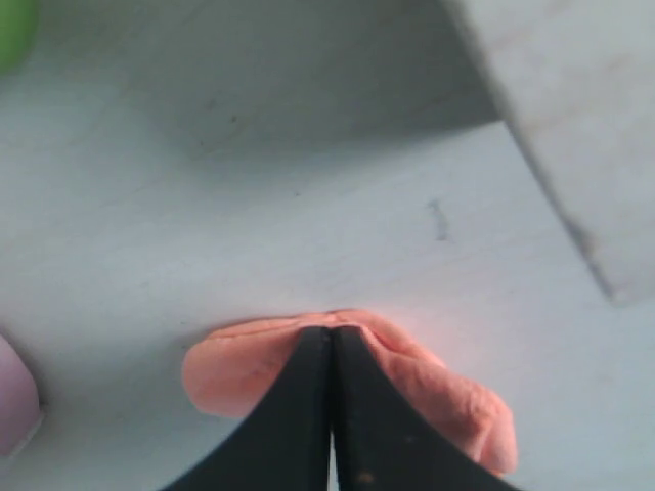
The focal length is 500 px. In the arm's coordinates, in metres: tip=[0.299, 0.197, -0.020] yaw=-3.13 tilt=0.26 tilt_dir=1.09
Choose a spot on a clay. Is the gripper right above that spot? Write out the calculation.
Clay: pixel (230, 371)
Spot straight below the gripper: (332, 366)
Error right in the image ≈ -0.021 m
Error up in the image ≈ 0.005 m
Image right, in the arm's axes = (cos(yaw), sin(yaw)) = (cos(-3.13), sin(-3.13)) = (-1.000, -0.012)
Image up, in the arm's axes = (-sin(yaw), cos(yaw)) = (0.012, -1.000)
Move = error right * image right + error up * image up = -0.021 * (-1.000, -0.012) + 0.005 * (0.012, -1.000) = (0.021, -0.005) m
Target = tip + move = (0.299, 0.197) + (0.021, -0.005) = (0.320, 0.192) m
Distance to move = sqrt(0.021^2 + (-0.005)^2) = 0.022 m
Lined up (within 0.02 m)? 0.022 >= 0.02, so no
